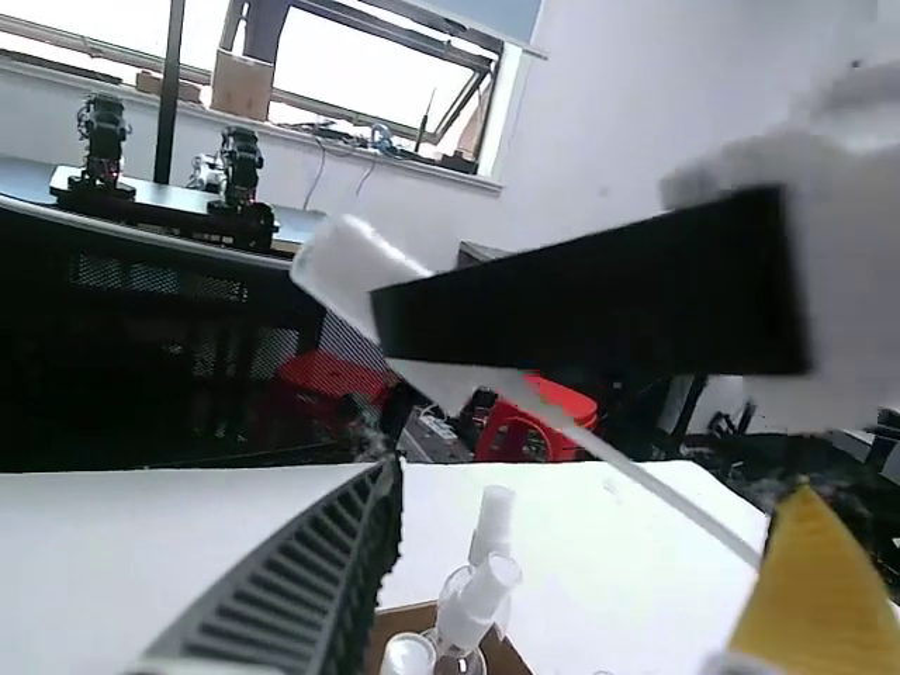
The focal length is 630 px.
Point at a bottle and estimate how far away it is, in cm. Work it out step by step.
Location: (467, 612)
Edges: (439, 603), (492, 623)
Size in pixels = sqrt((492 - 439)**2 + (623 - 603)**2) = 57 px
Actual size ~ 2.6 cm
Depth = focal length * actual size / size in pixels = 630 * 2.6 / 57 = 28.7 cm
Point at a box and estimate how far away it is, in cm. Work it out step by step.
Location: (242, 80)
Edges: (236, 115), (247, 58)
Size in pixels = sqrt((247 - 236)**2 + (115 - 58)**2) = 58 px
Actual size ~ 15.6 cm
Depth = focal length * actual size / size in pixels = 630 * 15.6 / 58 = 169.4 cm
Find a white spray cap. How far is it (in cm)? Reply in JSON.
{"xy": [495, 516], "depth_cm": 34.0}
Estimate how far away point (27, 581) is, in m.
0.397
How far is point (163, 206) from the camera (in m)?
1.091
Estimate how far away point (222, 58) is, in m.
1.763
